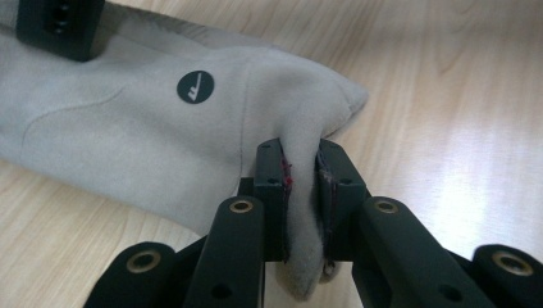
Determine whether the round dark logo at <196, 82> is narrower than 4cm.
yes
Depth of the round dark logo at <196, 82> from the viewer? Answer in centimeters.
13.8cm
Guess how far the glove at <142, 123> is from the lens. Answer in centimeters.
13.5cm
